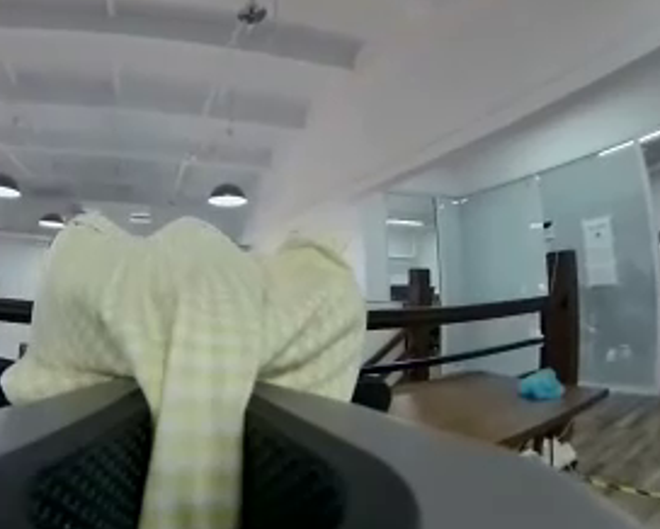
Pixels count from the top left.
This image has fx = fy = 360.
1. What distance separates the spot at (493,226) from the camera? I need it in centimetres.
459.1 cm or so.
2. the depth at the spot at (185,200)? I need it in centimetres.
Roughly 621.1 cm.
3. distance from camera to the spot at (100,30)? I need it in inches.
The depth is 104.9 in.
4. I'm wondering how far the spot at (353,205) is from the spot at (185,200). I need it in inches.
They're about 131.4 in apart.
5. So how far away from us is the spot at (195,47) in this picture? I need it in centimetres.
Depth: 327.1 cm.
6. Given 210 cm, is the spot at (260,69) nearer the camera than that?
no
